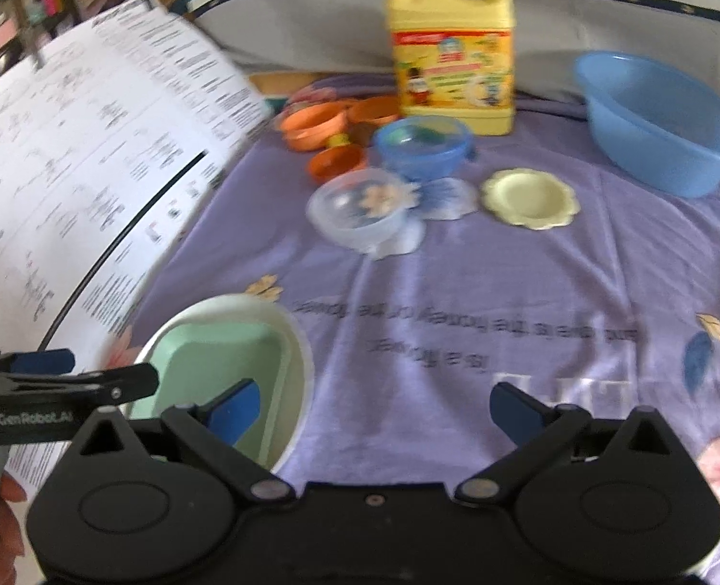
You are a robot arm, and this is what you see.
distance from camera to the point at (336, 223), in inches? 13.3 in
Of the point at (312, 475) and the purple cloth at (457, 289), which has the smaller depth? the point at (312, 475)
Which is the more faraway one, the point at (449, 451) or the point at (414, 296)? the point at (414, 296)
I need to know which of the point at (372, 167) and the point at (119, 381) is farther from the camera. the point at (372, 167)
